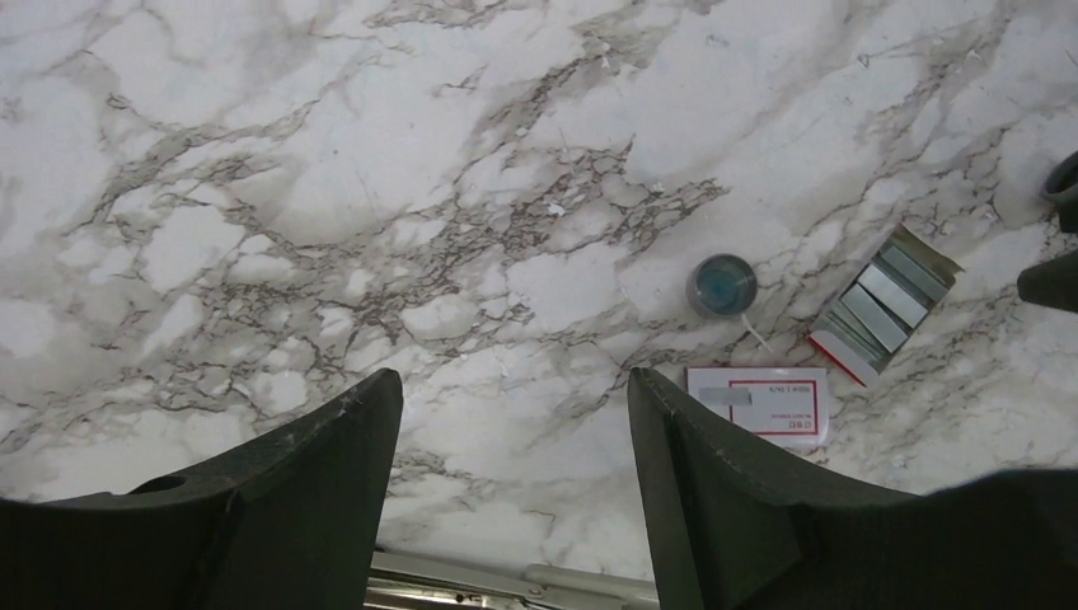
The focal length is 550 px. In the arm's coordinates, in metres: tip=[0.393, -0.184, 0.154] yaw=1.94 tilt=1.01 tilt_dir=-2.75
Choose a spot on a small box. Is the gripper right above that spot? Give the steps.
Small box: at (885, 301)
Going straight down, the gripper lands at: (537, 385)
Offset right in the image ≈ 0.174 m
Offset up in the image ≈ 0.041 m
Image right, in the arm's axes = (cos(yaw), sin(yaw)) = (cos(1.94), sin(1.94)) = (-0.361, 0.933)
Image up, in the arm's axes = (-sin(yaw), cos(yaw)) = (-0.933, -0.361)
Move = offset right * image right + offset up * image up = 0.174 * (-0.361, 0.933) + 0.041 * (-0.933, -0.361) = (-0.101, 0.148) m
Target = tip + move = (0.393, -0.184) + (-0.101, 0.148) = (0.292, -0.036) m
Distance to move = sqrt((-0.101)^2 + 0.148^2) = 0.179 m
Lined up (within 0.02 m)? 0.179 >= 0.02, so no
